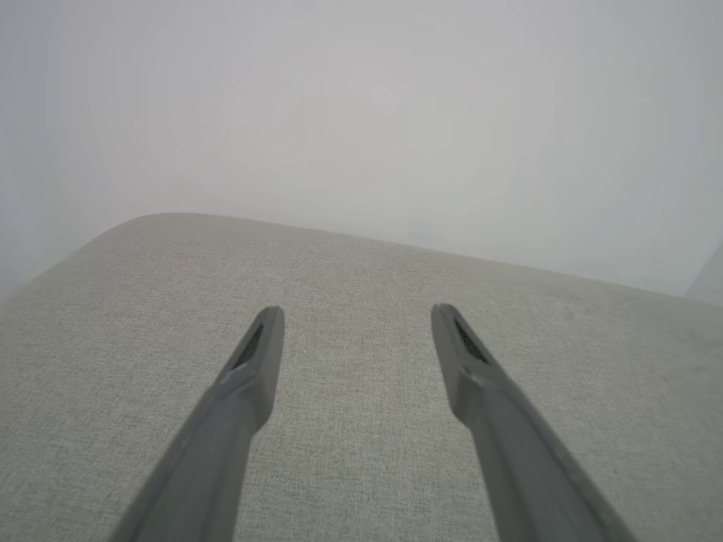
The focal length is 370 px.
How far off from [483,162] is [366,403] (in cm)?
51.3

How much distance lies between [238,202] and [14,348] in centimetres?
44.4

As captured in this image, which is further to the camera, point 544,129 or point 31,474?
point 544,129

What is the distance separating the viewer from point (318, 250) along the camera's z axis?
456 millimetres

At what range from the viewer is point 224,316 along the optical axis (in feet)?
1.049

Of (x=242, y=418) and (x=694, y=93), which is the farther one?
(x=694, y=93)

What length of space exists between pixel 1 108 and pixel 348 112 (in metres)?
0.591

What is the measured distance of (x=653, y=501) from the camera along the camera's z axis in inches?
9.33

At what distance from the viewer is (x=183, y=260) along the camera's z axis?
1.312 ft

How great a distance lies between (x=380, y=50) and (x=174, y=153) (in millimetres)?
385

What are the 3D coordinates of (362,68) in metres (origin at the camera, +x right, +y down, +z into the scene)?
(0.001, -0.316, 0.563)

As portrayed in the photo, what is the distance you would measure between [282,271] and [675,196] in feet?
2.407

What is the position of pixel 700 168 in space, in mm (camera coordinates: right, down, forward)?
(613, -185, 644)

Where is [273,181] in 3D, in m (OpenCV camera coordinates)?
(-0.156, -0.160, 0.650)

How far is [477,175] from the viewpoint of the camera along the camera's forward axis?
0.648m

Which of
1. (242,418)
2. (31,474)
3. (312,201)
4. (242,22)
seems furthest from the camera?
(312,201)

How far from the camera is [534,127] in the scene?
0.610m

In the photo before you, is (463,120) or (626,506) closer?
(626,506)

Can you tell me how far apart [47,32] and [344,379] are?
2.280 feet

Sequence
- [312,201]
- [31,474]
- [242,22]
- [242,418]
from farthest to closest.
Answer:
[312,201]
[242,22]
[31,474]
[242,418]

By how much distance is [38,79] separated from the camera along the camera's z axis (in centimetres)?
56.4

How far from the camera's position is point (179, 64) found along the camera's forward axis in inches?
21.94

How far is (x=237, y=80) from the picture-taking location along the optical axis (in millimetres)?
571
